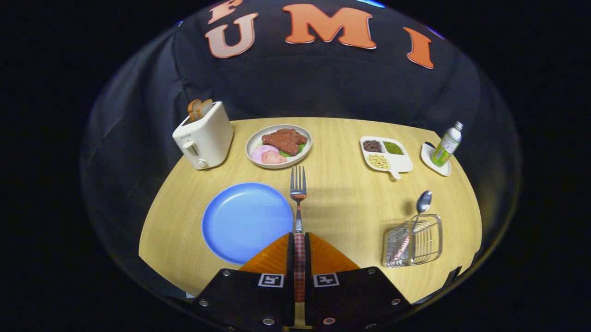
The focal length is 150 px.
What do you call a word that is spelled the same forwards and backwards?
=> It is called a palindrome.
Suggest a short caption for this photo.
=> Gripper holding a fork over a table
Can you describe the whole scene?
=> A wooden table stands in front of a dark backdrop with large orange and pink letters on it. On the table are a white toaster with bread, a plate of food, a blue plate, a divided dish, a bottle and a wire basket with a spoon. A gripper with orange fingers reaches in from the bottom, holding a fork.
From this vantage point, how far off is the white toaster at column 203, row 136? Measure in m. Return JSON.
=> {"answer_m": 0.327}
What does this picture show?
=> A gripper holds a fork above a wooden table set with a blue plate, food, a toaster and other tableware.
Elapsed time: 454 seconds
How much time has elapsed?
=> 454 seconds
